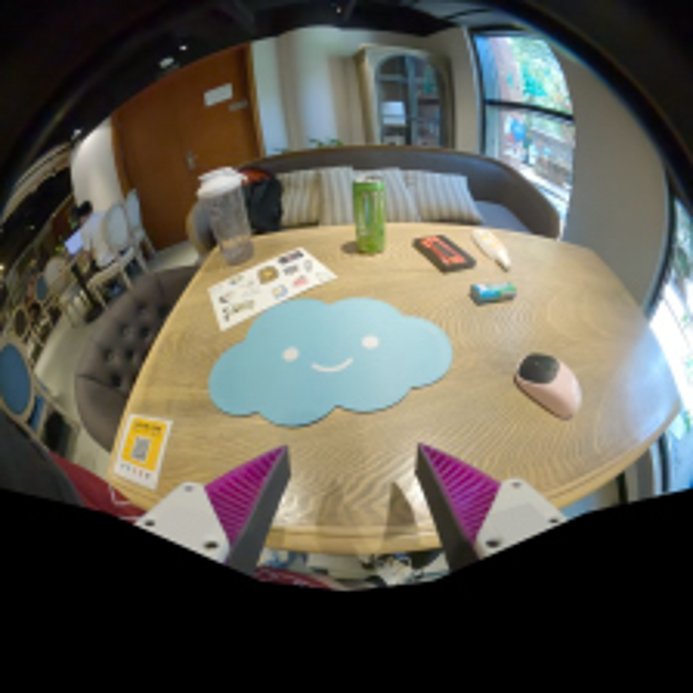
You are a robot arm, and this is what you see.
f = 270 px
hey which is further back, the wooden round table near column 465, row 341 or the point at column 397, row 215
point at column 397, row 215
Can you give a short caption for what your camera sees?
A gripper reaches toward a wooden café table scattered with small items, with a cushioned sofa behind it.
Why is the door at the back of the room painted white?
The door at the back isn't white; it's a reddish brown.
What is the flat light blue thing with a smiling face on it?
It's a cloud-shaped mat lying on the table.
